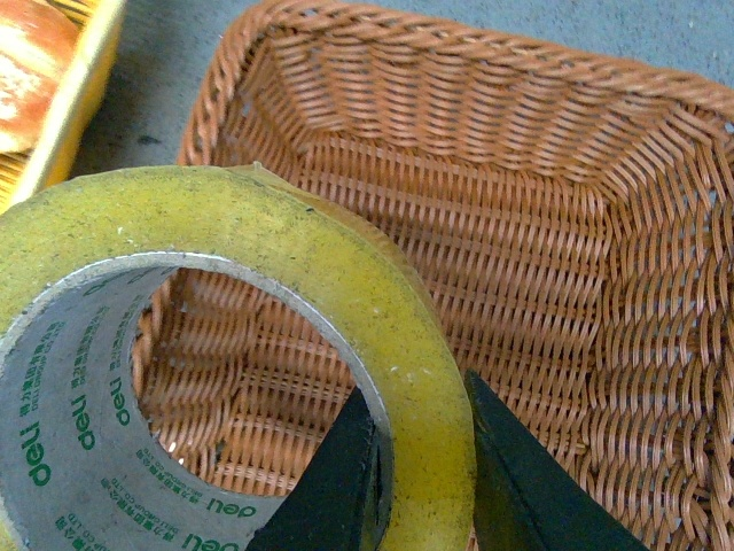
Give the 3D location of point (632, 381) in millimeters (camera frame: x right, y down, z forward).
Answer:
(120, 45, 205)

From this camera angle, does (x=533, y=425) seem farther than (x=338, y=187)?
No

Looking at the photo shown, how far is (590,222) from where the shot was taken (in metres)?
0.238

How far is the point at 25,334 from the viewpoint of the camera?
0.082m

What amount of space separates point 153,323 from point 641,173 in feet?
0.774

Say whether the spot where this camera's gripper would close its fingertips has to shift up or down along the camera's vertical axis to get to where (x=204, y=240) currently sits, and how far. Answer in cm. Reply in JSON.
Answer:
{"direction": "up", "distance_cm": 2.9}

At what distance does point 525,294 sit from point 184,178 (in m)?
0.192

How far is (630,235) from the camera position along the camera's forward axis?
23.0 cm

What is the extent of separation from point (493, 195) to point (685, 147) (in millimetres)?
87

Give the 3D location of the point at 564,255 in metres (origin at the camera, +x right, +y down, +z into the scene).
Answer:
(0.101, -0.013, 0.234)

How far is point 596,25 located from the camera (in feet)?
0.915

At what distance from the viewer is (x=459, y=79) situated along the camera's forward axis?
0.689 ft

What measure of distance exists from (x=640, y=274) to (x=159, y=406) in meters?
0.224

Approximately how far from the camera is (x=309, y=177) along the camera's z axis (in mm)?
240

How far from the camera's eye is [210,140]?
18.7 cm

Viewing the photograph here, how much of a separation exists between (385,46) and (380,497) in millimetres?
188

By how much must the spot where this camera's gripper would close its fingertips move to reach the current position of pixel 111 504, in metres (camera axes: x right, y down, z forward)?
(-0.070, 0.031, 0.009)

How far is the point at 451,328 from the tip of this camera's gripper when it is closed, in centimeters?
13.2

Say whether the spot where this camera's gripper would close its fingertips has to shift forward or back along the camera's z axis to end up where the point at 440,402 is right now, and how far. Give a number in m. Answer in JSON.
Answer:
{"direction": "back", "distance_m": 0.019}

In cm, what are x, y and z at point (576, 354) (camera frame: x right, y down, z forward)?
(10.4, 3.6, 22.7)

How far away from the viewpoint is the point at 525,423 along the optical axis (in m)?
0.217

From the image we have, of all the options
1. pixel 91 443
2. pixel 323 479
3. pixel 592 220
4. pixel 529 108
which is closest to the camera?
pixel 323 479

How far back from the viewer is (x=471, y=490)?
82 mm

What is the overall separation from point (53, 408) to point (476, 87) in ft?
0.664

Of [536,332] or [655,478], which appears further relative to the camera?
[536,332]

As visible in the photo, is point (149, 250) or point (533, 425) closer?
point (149, 250)

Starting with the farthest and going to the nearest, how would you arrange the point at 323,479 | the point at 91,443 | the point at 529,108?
the point at 529,108, the point at 91,443, the point at 323,479
